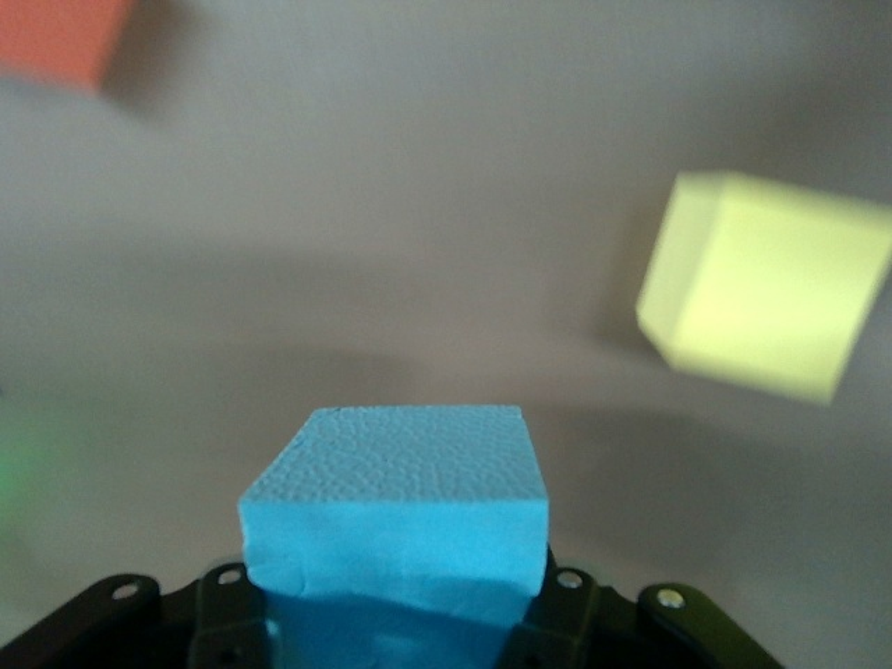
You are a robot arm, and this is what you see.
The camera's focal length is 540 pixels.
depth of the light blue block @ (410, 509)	10.7 centimeters
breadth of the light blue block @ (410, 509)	6.1 centimeters
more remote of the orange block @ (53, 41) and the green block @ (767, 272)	the orange block
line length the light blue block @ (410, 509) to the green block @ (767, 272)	15.1 centimeters
